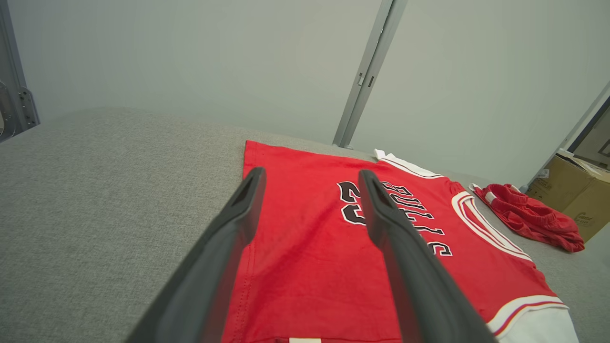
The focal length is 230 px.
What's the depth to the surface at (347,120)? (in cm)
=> 78.0
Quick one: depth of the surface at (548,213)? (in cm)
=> 37.4
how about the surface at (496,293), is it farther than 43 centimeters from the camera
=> no
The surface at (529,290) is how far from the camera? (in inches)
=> 10.3
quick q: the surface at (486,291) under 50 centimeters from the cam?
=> yes
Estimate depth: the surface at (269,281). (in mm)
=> 189
